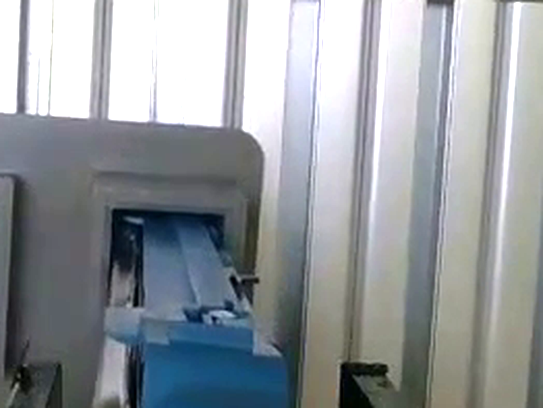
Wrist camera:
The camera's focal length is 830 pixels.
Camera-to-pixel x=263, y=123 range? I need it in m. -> 0.253
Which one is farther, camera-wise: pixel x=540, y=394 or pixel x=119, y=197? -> pixel x=540, y=394
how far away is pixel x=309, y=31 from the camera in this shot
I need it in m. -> 0.255
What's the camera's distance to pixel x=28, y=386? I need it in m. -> 0.141
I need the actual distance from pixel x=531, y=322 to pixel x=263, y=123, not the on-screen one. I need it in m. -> 0.105
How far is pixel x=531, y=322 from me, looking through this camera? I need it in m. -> 0.275
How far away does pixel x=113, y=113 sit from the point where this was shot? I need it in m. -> 0.243
